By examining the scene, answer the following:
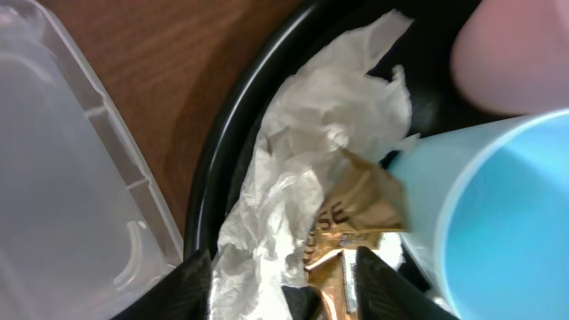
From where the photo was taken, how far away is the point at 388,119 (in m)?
0.140

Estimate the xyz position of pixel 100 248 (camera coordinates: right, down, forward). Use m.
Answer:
(-0.109, 0.051, 0.168)

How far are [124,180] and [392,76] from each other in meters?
0.160

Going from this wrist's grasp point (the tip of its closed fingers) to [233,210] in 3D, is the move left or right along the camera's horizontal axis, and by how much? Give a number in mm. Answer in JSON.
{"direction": "left", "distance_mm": 28}

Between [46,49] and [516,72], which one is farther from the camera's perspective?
[46,49]

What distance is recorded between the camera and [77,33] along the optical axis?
16.4cm

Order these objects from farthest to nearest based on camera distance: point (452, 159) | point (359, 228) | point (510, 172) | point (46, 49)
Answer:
point (46, 49) → point (510, 172) → point (359, 228) → point (452, 159)

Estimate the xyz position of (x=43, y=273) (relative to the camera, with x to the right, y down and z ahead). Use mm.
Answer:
(-145, 67, 171)

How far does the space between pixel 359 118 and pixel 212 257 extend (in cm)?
10.9

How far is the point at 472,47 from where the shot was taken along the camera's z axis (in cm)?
12.4

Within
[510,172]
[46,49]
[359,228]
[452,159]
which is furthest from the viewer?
[46,49]

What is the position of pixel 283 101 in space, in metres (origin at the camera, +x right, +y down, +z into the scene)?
(-0.001, -0.028, 0.137)

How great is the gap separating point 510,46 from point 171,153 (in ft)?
0.537

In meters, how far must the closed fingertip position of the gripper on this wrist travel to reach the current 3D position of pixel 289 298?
0.088

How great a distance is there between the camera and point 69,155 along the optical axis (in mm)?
164

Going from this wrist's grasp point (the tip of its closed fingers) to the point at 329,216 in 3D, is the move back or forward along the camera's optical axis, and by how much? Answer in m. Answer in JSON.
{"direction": "forward", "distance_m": 0.021}

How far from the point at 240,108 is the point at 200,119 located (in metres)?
0.034

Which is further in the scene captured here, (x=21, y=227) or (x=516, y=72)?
(x=21, y=227)

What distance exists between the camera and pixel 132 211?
166 mm

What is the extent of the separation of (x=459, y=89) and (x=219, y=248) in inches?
6.14

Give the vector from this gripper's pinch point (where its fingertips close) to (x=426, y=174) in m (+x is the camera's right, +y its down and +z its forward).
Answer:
(0.050, -0.029, 0.004)

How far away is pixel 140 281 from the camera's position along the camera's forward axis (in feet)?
0.557

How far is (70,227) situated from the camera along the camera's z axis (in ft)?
0.549

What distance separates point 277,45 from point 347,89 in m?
0.040

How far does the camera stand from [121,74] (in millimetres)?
165

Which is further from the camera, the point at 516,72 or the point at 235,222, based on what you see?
the point at 235,222

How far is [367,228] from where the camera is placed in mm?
109
